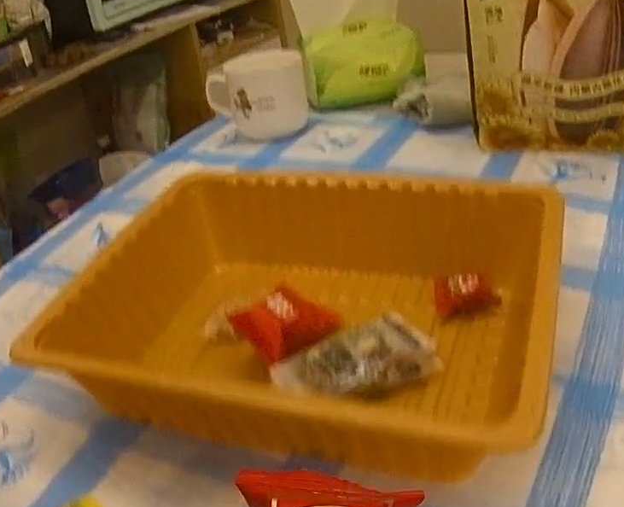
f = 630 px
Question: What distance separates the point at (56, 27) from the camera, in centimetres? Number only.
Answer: 119.6

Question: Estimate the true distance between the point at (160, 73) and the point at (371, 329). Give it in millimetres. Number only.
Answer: 1130

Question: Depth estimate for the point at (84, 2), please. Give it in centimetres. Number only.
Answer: 113.5

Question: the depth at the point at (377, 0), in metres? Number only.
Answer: 0.724

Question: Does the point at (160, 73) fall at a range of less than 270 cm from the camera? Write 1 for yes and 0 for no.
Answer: 1

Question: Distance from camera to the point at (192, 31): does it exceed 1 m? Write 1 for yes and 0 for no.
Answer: 1

